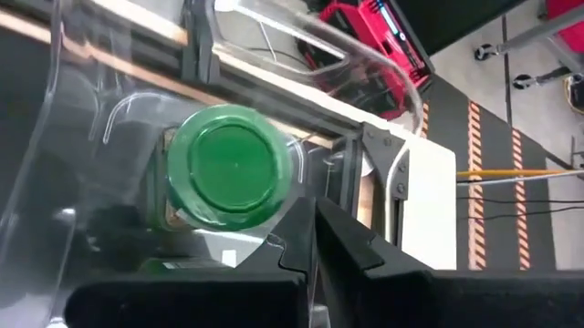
the lid at column 230, row 160 width (m)	0.04
the lid at column 230, row 160 depth value (m)	0.10
